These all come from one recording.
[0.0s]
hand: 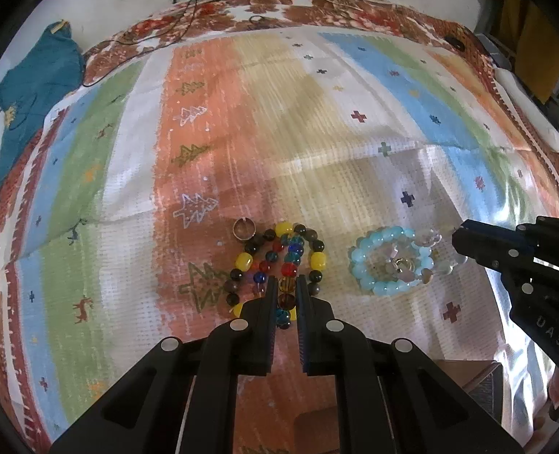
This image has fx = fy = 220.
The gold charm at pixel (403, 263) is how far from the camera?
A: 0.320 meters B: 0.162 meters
B
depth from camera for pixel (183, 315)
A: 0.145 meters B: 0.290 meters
A
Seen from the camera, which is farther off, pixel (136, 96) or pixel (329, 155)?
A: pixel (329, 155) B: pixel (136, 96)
B
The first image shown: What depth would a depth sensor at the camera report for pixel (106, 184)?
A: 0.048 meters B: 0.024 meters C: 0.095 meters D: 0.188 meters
D
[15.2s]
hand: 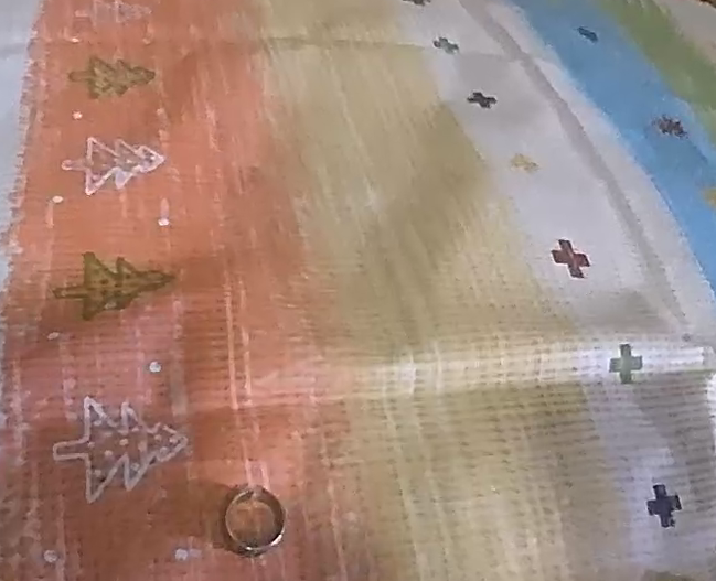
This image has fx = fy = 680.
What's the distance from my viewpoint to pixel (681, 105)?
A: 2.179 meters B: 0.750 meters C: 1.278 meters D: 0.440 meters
D
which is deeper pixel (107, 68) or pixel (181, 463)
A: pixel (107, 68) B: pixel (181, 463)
A
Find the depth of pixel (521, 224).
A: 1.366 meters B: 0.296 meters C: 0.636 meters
B
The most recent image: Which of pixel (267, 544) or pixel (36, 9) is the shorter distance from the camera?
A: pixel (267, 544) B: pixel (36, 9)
A
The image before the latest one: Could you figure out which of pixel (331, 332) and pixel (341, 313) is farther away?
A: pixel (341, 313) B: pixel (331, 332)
A
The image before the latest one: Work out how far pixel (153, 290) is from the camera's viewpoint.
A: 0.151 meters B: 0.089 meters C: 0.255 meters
A
